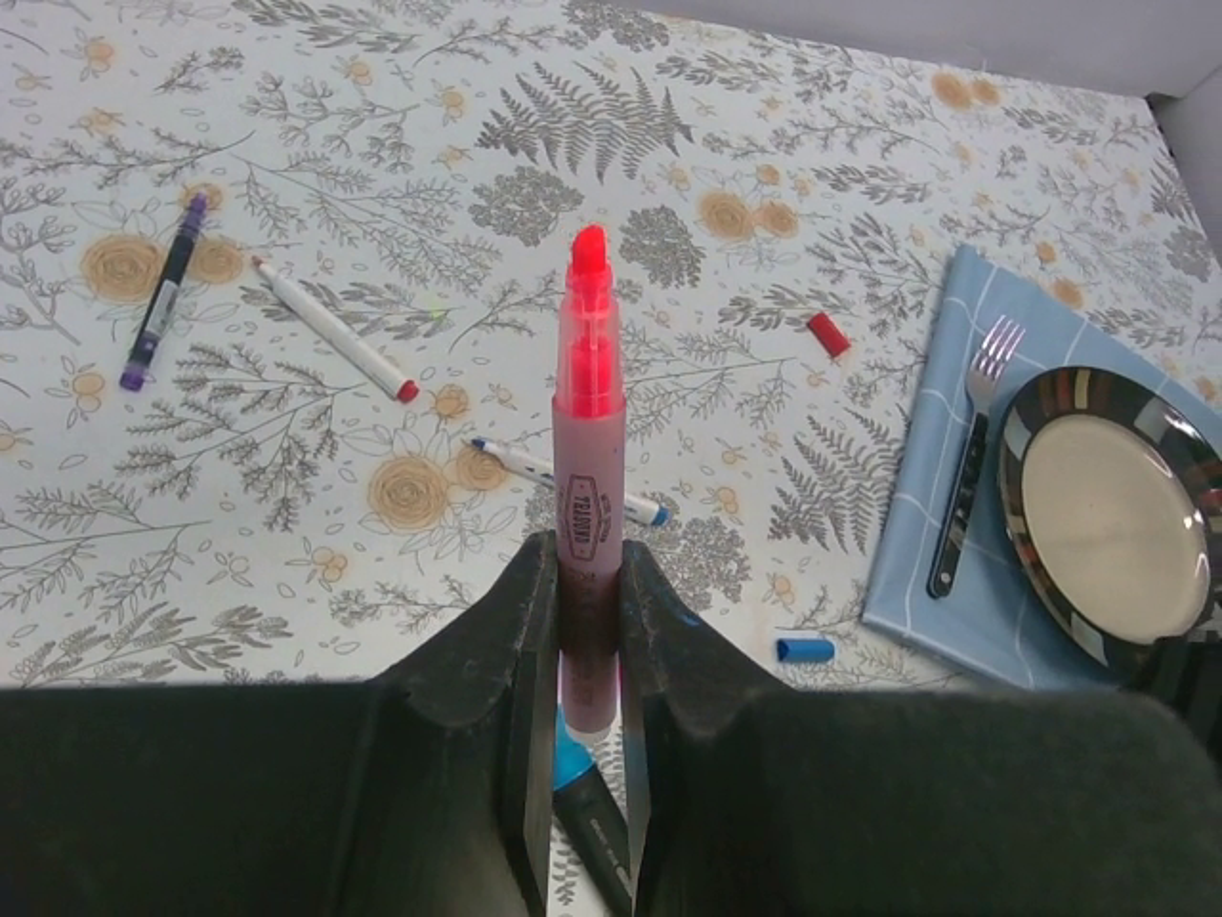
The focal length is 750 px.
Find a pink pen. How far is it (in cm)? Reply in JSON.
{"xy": [587, 405], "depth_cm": 10.6}
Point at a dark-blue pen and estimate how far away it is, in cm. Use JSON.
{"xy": [159, 314], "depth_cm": 36.4}
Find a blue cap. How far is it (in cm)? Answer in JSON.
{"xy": [575, 759], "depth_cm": 34.6}
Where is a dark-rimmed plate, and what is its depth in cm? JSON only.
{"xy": [1110, 478], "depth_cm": 51.7}
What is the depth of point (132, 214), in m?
0.385
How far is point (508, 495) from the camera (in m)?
0.395
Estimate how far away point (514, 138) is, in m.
0.476
